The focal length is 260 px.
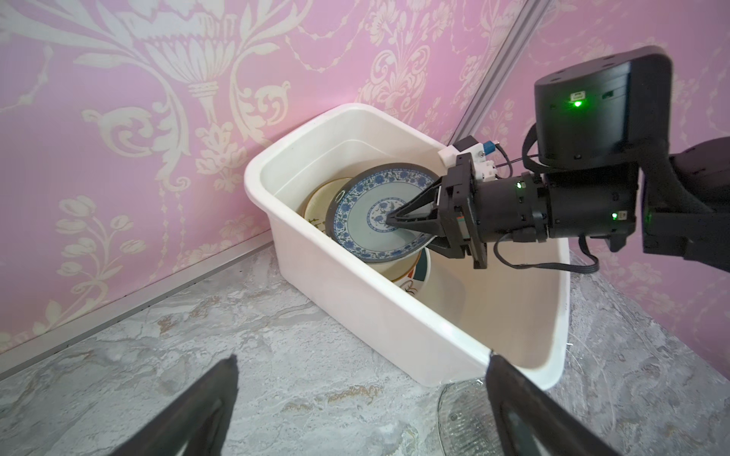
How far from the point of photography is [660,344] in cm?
46.4

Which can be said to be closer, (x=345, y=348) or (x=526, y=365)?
(x=526, y=365)

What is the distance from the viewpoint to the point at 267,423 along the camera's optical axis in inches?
11.13

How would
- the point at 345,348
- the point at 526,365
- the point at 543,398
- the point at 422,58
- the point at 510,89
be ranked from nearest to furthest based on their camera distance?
the point at 543,398 < the point at 526,365 < the point at 345,348 < the point at 422,58 < the point at 510,89

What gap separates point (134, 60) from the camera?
0.199 metres

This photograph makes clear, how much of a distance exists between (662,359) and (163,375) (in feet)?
2.514

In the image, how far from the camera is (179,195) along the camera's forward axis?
299 mm

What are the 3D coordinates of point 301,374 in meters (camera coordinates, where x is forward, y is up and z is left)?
(0.318, -0.175, 0.075)

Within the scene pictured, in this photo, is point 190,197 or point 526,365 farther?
point 190,197

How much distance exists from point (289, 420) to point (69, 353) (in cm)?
25.3

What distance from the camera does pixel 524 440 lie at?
0.078m

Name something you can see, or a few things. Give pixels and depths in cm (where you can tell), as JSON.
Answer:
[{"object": "blue-patterned plate", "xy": [367, 220], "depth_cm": 33.3}, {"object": "white plastic bin", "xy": [374, 315], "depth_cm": 27.4}, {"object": "cream plate", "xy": [321, 197], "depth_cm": 39.3}, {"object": "clear glass plate", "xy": [461, 419]}]

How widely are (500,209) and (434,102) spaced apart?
0.374 meters

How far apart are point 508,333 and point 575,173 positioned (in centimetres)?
17.3

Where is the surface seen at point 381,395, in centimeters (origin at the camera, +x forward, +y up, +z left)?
(32.3, -20.3, -2.5)

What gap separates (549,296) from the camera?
10.26 inches

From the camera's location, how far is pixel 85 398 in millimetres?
265

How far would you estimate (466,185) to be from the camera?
0.731 ft
